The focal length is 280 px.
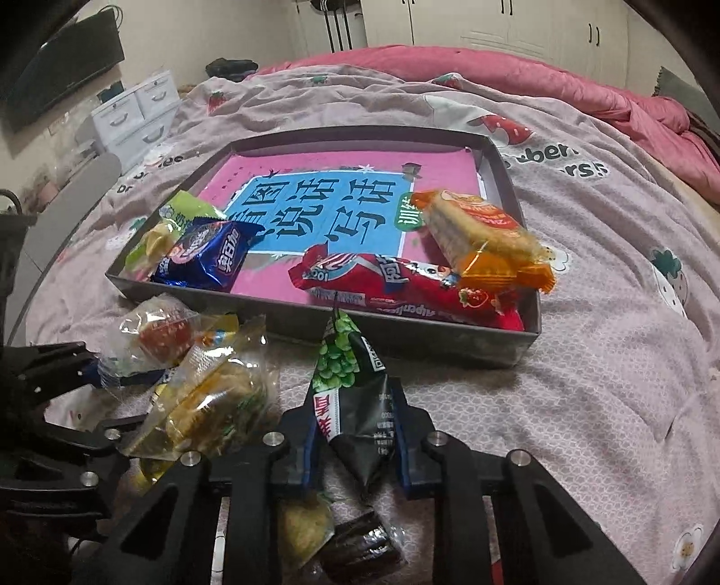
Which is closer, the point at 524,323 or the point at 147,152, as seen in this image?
the point at 524,323

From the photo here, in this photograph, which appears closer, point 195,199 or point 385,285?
point 385,285

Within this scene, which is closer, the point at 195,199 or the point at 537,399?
the point at 537,399

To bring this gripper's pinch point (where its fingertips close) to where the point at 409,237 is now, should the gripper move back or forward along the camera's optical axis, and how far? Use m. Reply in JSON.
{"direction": "forward", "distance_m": 0.046}

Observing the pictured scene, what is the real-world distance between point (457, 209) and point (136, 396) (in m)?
0.223

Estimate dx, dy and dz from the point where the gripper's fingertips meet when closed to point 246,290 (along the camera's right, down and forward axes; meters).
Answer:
(-0.072, -0.052, 0.038)

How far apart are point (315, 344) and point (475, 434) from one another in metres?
0.091

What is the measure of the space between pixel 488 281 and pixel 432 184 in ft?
0.484

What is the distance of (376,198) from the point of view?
205 millimetres

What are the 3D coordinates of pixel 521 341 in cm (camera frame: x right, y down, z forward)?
(6.8, 1.1, 10.0)

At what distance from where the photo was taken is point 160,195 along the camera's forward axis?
0.902ft

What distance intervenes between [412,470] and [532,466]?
3.6 centimetres

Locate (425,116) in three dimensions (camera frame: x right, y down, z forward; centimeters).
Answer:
(9.1, -26.2, 28.9)

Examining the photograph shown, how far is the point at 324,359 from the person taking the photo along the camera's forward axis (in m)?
0.098

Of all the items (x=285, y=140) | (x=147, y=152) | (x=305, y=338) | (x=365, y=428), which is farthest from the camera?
(x=147, y=152)

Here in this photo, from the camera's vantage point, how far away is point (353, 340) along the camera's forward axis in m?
0.097

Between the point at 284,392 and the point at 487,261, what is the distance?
110 millimetres

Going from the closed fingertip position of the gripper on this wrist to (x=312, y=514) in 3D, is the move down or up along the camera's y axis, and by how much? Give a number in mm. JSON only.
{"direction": "down", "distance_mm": 32}

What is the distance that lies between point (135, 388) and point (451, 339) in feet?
0.630

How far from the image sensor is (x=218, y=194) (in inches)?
9.81

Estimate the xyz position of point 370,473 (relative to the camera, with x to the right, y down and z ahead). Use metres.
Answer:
(0.004, 0.048, 0.074)

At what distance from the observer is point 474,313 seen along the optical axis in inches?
4.42

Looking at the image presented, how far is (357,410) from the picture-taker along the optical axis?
83 mm

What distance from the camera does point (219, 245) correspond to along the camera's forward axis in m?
0.160

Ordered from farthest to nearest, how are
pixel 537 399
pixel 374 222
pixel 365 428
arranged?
pixel 374 222, pixel 537 399, pixel 365 428

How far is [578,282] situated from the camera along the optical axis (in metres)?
0.135

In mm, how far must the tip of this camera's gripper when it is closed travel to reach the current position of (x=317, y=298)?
50
